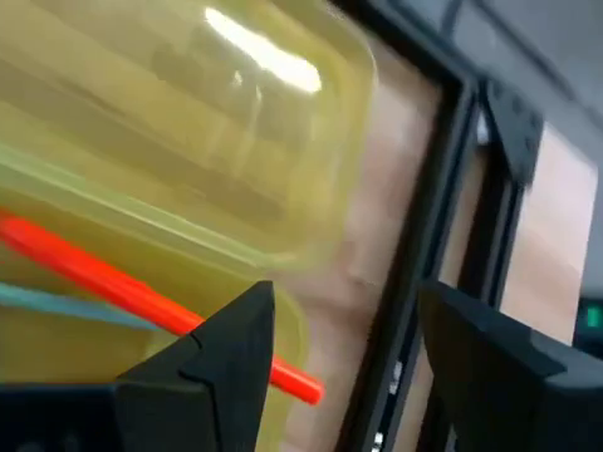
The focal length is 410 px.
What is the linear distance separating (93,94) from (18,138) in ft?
0.113

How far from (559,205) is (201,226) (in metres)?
0.304

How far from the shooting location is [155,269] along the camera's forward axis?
7.16 inches

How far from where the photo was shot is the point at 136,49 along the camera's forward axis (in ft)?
0.618

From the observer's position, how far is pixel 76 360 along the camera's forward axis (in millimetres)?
165

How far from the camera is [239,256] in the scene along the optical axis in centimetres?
20.0

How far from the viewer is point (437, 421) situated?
0.242 metres

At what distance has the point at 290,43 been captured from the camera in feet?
0.742

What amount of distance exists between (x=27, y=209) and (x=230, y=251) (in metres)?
0.084

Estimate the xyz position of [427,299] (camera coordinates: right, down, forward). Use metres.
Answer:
(0.030, 0.018, 0.097)

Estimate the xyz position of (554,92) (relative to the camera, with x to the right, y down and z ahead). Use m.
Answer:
(1.219, -0.644, 1.898)

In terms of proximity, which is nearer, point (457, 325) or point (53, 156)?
point (457, 325)

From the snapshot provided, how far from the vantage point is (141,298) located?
0.160m

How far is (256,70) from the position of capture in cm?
21.6

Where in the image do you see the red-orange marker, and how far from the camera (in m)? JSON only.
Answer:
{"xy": [145, 301], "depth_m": 0.160}

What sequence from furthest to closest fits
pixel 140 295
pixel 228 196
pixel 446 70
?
pixel 446 70, pixel 228 196, pixel 140 295

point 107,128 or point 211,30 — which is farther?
point 211,30

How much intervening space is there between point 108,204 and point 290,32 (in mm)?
135
